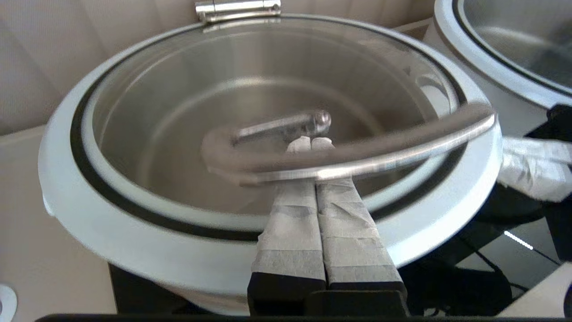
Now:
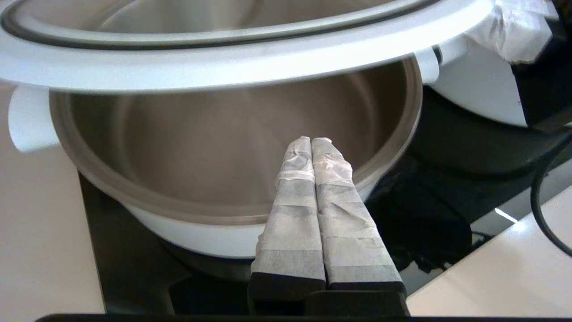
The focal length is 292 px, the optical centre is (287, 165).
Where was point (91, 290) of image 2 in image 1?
out of view
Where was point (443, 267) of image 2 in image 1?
out of view
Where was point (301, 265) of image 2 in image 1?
on the gripper
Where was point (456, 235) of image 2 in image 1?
[493, 289]
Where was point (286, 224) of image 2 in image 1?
on the gripper
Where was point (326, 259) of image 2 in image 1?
on the gripper
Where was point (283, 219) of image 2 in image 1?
on the gripper
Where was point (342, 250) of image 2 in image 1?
on the gripper
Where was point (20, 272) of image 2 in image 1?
out of view
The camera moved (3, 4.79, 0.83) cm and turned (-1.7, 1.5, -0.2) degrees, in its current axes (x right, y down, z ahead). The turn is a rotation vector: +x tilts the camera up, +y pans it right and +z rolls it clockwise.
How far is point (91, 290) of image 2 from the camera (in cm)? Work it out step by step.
Same point in image 1: out of view, so can't triangulate
Depth by eye: about 25.7 cm
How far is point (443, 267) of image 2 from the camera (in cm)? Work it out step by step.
Same point in image 1: out of view, so can't triangulate
Depth by eye: about 29.1 cm
